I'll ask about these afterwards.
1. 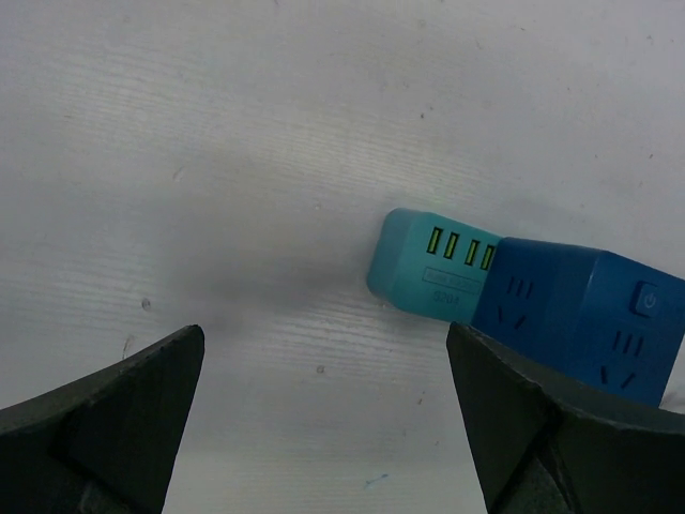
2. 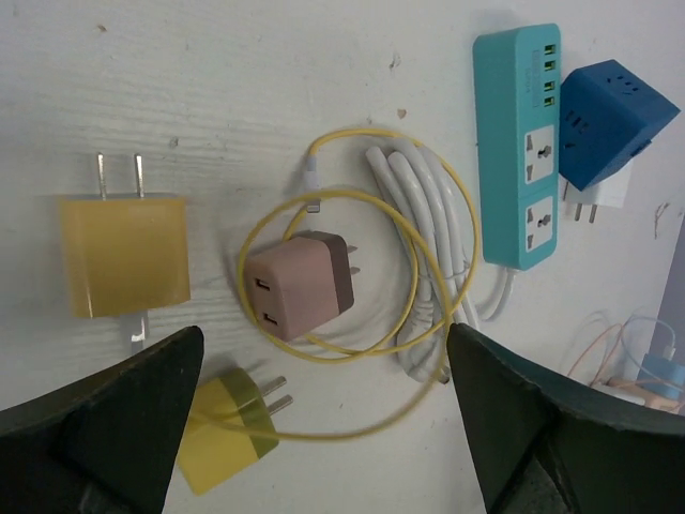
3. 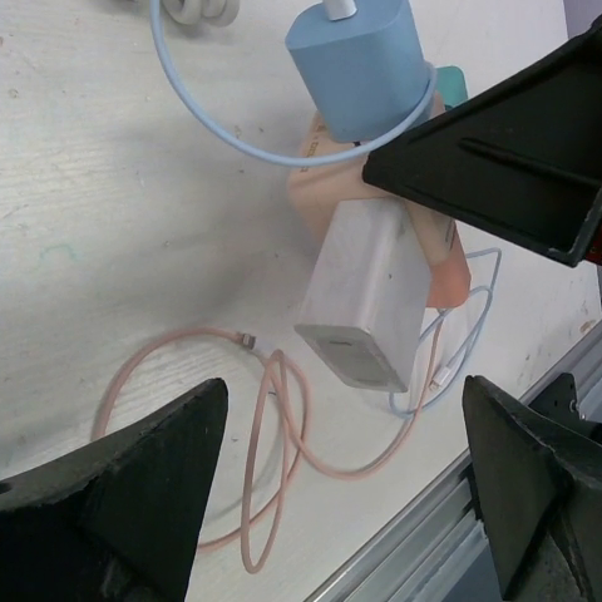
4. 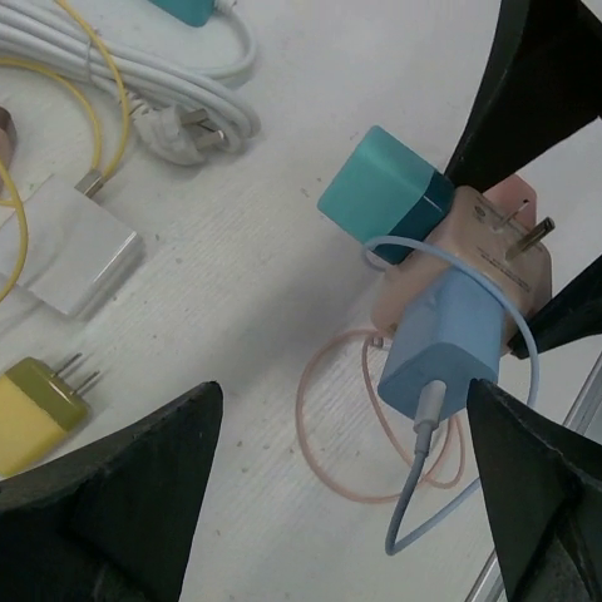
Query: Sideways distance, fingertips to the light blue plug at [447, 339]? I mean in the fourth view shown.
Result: 3.1 cm right
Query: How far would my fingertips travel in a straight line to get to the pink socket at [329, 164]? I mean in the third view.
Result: ~8.3 cm
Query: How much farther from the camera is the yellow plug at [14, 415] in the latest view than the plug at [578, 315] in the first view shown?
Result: 7.6 cm
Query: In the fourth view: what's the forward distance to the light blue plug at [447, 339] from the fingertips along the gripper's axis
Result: ~1.2 cm
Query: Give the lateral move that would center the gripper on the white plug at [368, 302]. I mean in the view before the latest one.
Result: 0.7 cm right
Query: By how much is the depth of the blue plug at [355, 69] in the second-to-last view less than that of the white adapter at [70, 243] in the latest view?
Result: 8.7 cm
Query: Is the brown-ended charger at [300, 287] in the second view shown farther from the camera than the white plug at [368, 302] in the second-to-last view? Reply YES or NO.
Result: YES
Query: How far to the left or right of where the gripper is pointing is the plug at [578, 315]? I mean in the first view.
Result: 9.2 cm right
